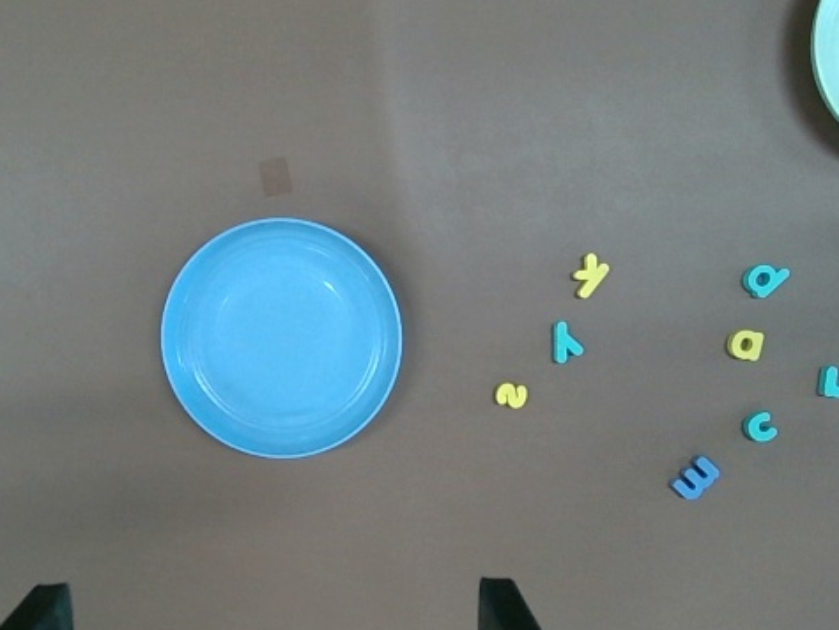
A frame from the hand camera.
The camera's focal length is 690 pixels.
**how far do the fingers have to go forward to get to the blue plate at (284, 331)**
around 0.418 metres

